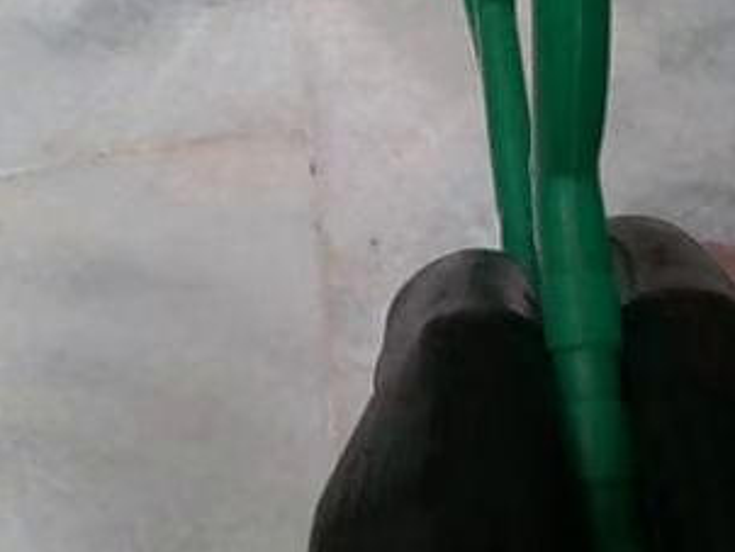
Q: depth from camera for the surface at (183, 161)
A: 0.704m.
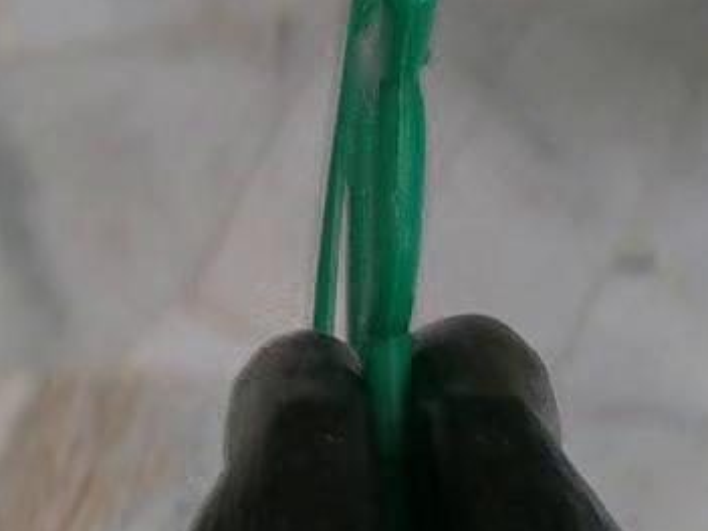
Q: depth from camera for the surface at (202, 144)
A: 0.781m.
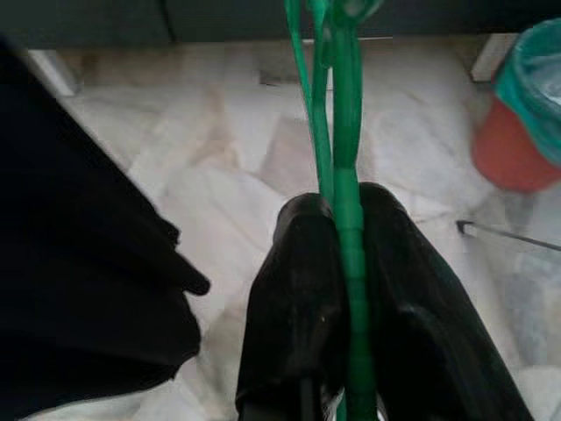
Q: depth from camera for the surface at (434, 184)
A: 0.855m.
